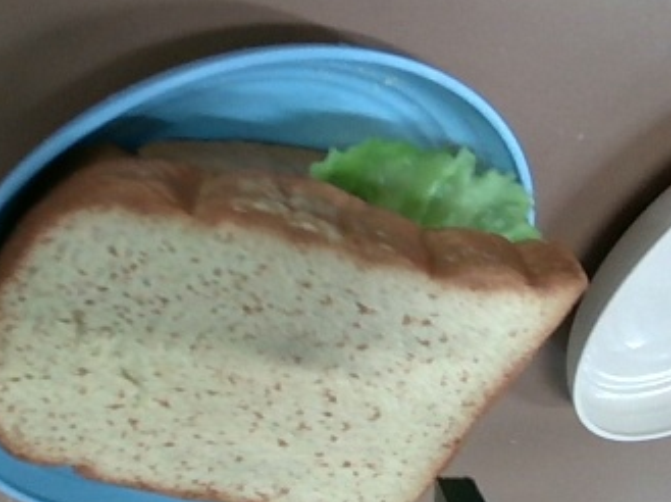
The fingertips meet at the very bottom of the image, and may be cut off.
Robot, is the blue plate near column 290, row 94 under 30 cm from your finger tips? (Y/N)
Y
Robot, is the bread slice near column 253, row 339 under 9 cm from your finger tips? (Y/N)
Y
